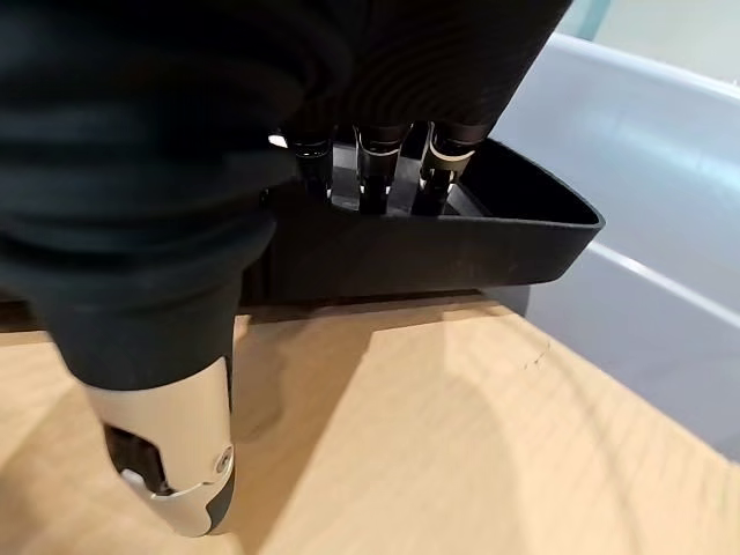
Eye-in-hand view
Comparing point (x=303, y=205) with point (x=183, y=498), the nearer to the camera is point (x=183, y=498).
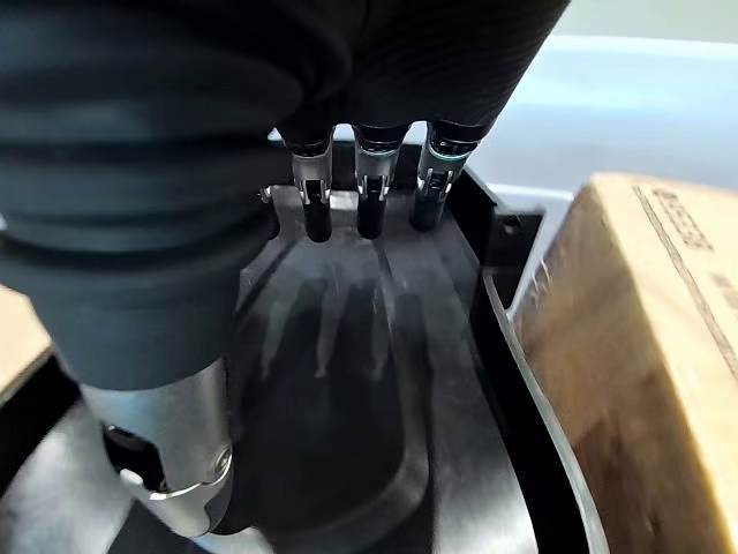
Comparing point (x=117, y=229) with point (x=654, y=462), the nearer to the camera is point (x=117, y=229).
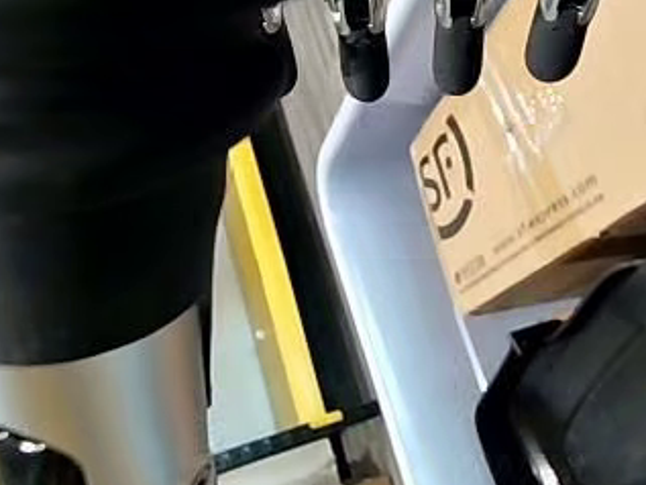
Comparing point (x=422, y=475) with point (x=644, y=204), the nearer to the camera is point (x=644, y=204).
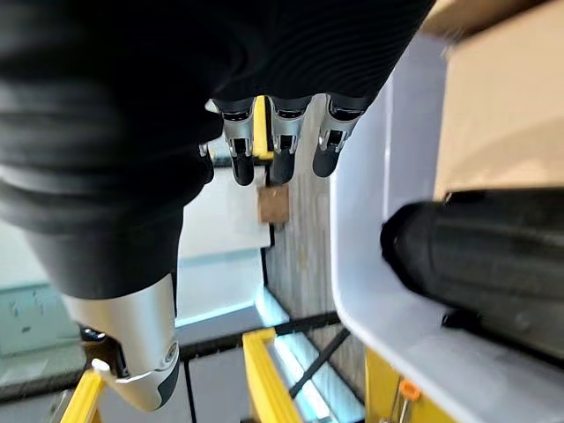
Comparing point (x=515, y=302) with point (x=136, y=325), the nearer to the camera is point (x=136, y=325).
